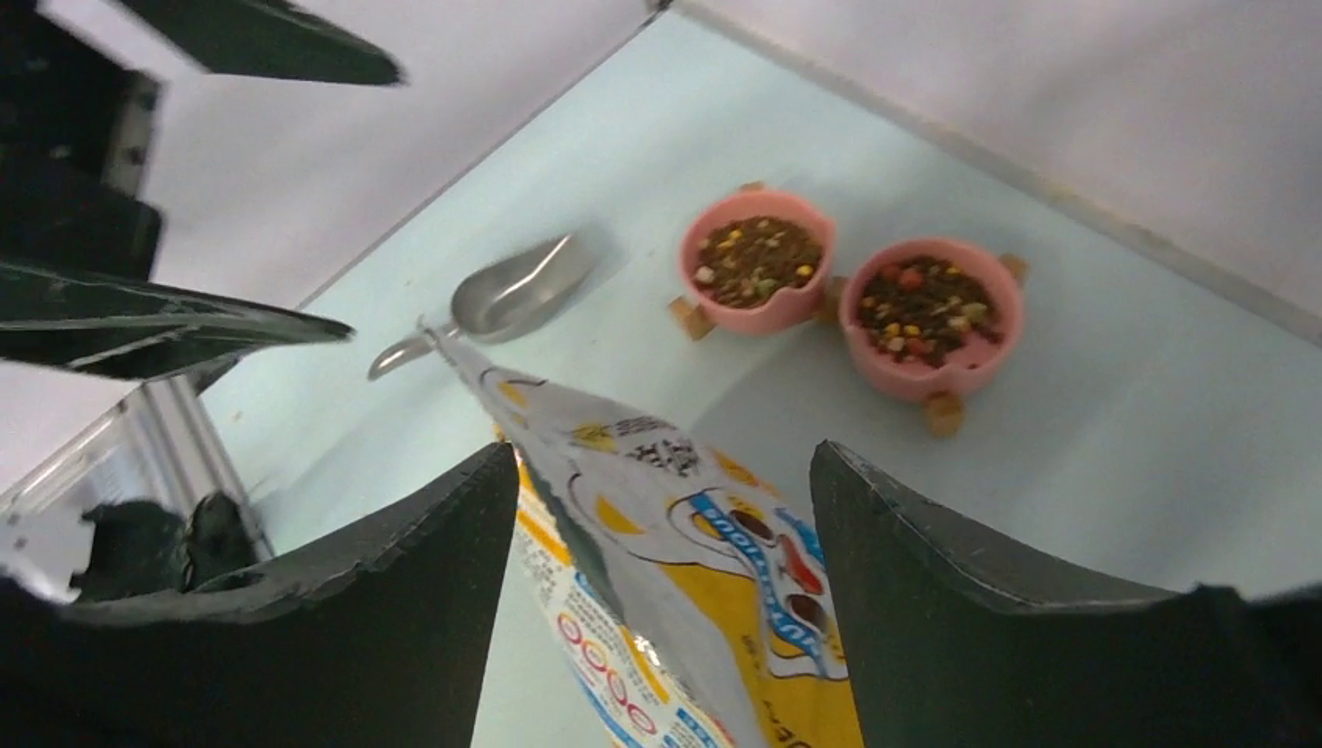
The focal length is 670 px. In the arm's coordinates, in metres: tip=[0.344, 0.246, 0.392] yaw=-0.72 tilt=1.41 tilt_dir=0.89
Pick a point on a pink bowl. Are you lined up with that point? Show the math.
Pink bowl: at (906, 381)
Going straight down, the gripper lands at: (787, 662)
Gap right in the picture ≈ 0.104 m
Gap up in the picture ≈ 0.177 m
Picture right, in the arm's axes = (cos(yaw), sin(yaw)) = (cos(-0.72), sin(-0.72)) = (0.752, -0.659)
Picture up, in the arm's axes = (-sin(yaw), cos(yaw)) = (0.659, 0.752)
Move = gap right × picture right + gap up × picture up = 0.104 × (0.752, -0.659) + 0.177 × (0.659, 0.752) = (0.195, 0.065) m
New position = tip + move = (0.344, 0.246) + (0.195, 0.065) = (0.539, 0.311) m
Length of the move = √(0.195² + 0.065²) = 0.206 m
Lined up (within 0.02 m)? 0.206 ≥ 0.02, so no
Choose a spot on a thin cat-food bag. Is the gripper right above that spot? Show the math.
Thin cat-food bag: at (696, 552)
Going straight down, the gripper lands at: (787, 662)
Gap right in the picture ≈ -0.016 m
Gap up in the picture ≈ 0.010 m
Picture right, in the arm's axes = (cos(yaw), sin(yaw)) = (cos(-0.72), sin(-0.72)) = (0.752, -0.659)
Picture up, in the arm's axes = (-sin(yaw), cos(yaw)) = (0.659, 0.752)
Move = gap right × picture right + gap up × picture up = -0.016 × (0.752, -0.659) + 0.010 × (0.659, 0.752) = (-0.005, 0.018) m
New position = tip + move = (0.344, 0.246) + (-0.005, 0.018) = (0.339, 0.264) m
Length of the move = √((-0.005)² + 0.018²) = 0.019 m
Lined up (within 0.02 m)? 0.019 < 0.02, so yes
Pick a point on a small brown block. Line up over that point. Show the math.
Small brown block: at (691, 318)
Going straight down, the gripper lands at: (787, 662)
Gap right in the picture ≈ -0.056 m
Gap up in the picture ≈ 0.267 m
Picture right, in the arm's axes = (cos(yaw), sin(yaw)) = (cos(-0.72), sin(-0.72)) = (0.752, -0.659)
Picture up, in the arm's axes = (-sin(yaw), cos(yaw)) = (0.659, 0.752)
Move = gap right × picture right + gap up × picture up = -0.056 × (0.752, -0.659) + 0.267 × (0.659, 0.752) = (0.134, 0.238) m
New position = tip + move = (0.344, 0.246) + (0.134, 0.238) = (0.478, 0.484) m
Length of the move = √(0.134² + 0.238²) = 0.273 m
Lined up already (within 0.02 m)? 0.273 ≥ 0.02, so no
